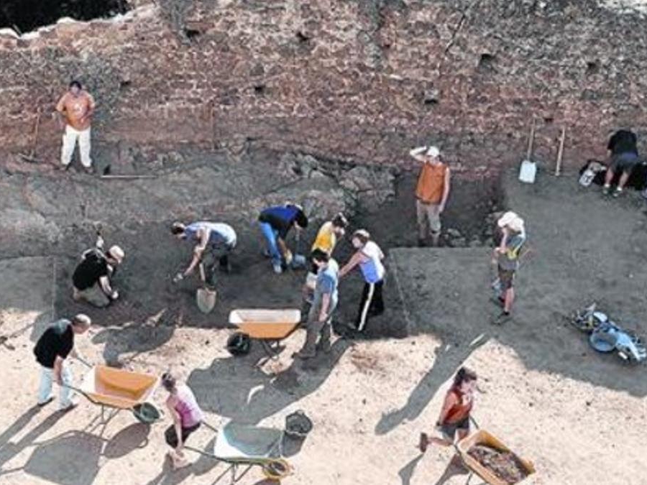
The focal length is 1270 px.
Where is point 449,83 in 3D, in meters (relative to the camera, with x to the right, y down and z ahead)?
(1.83, -2.30, 18.43)

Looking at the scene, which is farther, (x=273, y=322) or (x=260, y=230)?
(x=260, y=230)

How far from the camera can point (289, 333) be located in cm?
1556

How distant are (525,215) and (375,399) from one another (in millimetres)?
4451

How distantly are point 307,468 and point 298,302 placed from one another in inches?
142

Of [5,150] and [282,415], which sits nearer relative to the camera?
[282,415]

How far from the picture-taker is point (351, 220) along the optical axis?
18.5 m

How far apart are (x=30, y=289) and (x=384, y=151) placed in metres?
5.72

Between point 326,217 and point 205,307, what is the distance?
8.46 feet

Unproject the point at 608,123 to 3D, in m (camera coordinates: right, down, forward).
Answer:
(4.15, -1.74, 18.56)

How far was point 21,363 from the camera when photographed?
15197mm

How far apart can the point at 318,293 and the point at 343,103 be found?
4.31 m

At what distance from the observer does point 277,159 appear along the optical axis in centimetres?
1879

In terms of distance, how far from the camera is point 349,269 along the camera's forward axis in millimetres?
15742

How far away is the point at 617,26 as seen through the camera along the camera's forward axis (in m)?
17.8

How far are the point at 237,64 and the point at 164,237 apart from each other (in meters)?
2.70

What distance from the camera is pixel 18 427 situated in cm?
1429

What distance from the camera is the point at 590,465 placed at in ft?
46.7

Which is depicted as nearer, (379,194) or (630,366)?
(630,366)

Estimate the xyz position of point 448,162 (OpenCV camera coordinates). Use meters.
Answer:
(1.87, -1.19, 18.94)

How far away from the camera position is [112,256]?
1650 cm
